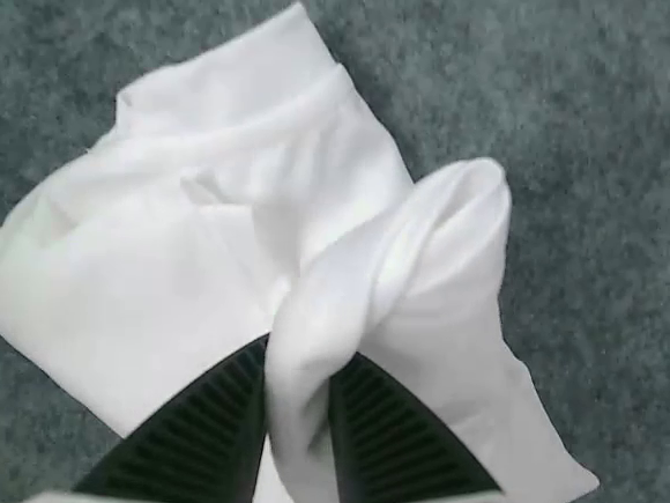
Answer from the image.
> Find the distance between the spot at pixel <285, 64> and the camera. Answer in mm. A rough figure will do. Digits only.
157
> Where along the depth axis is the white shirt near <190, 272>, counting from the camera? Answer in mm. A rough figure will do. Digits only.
152
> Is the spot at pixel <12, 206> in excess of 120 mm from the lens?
yep
